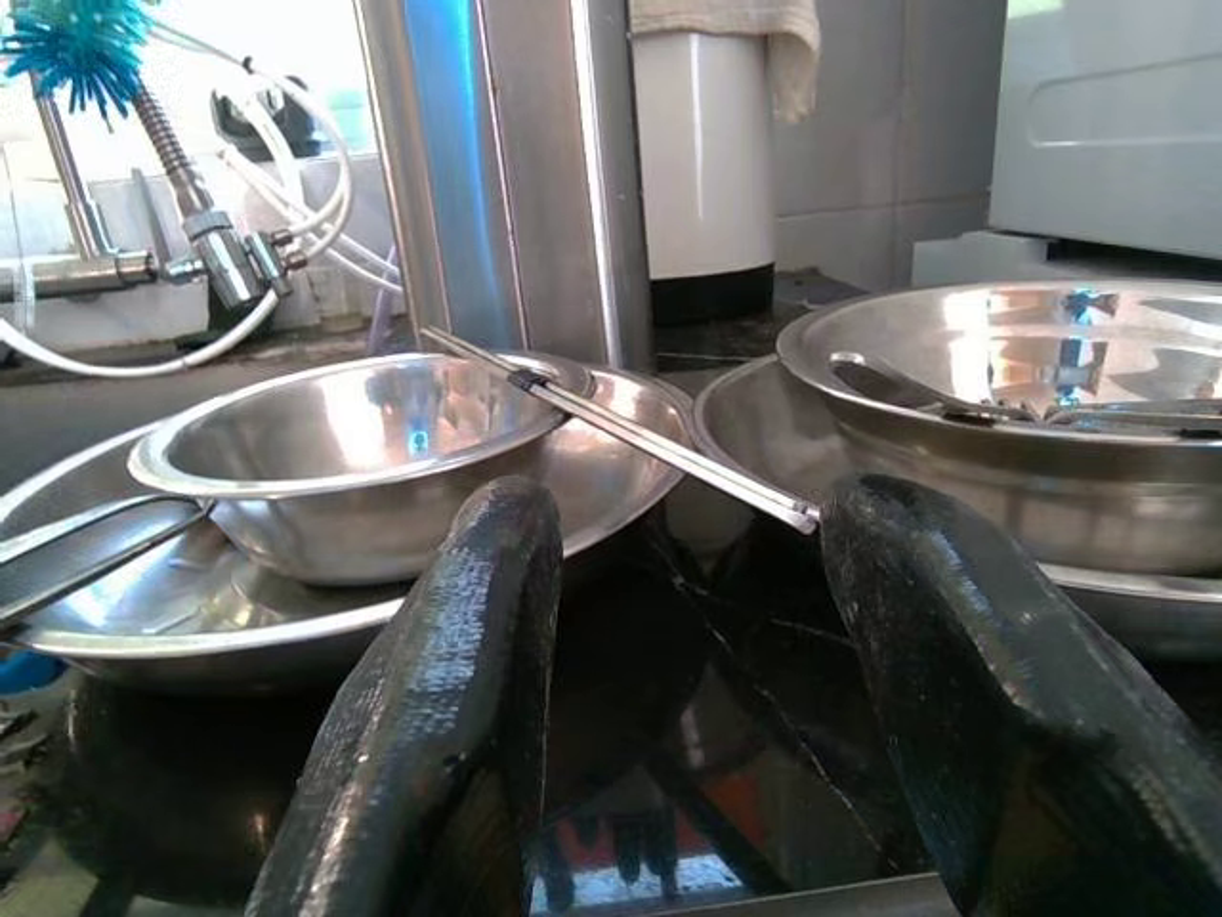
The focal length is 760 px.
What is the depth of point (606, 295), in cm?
33.1
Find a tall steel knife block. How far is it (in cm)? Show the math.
Pixel: (503, 96)
Edge pixels: (390, 192), (639, 173)
Apparent size = sqrt((639 - 390)^2 + (192 - 173)^2) = 250 px
Actual size ≈ 10.6 cm
Depth = focal length * actual size / apparent size = 760 * 10.6 / 250 = 32.2 cm
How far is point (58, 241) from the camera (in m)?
0.58
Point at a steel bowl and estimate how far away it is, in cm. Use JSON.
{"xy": [329, 495], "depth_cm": 17.4}
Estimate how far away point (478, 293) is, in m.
0.33
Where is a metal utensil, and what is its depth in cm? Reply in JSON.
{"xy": [718, 476], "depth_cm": 16.8}
